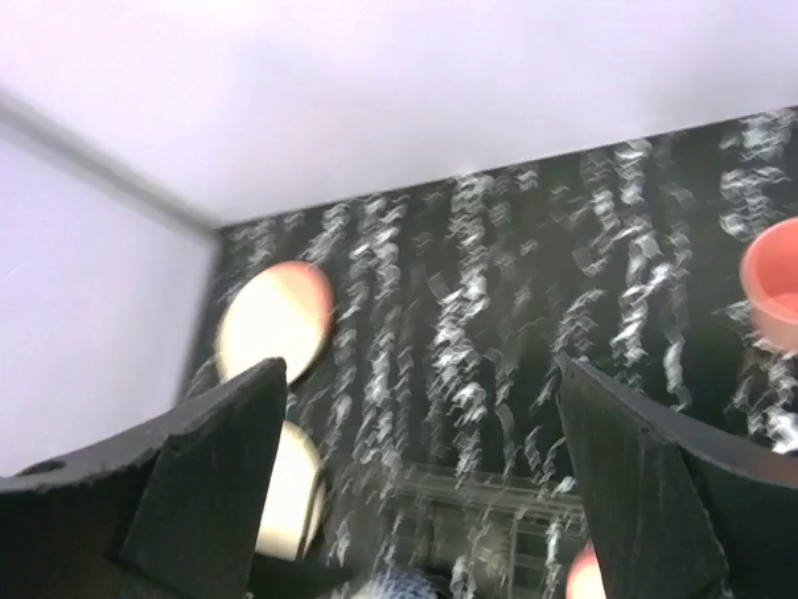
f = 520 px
What's the distance between the gripper's fingertips and the blue-and-white patterned bowl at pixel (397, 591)? (Unit: centimeters) Number only.
Answer: 42.5
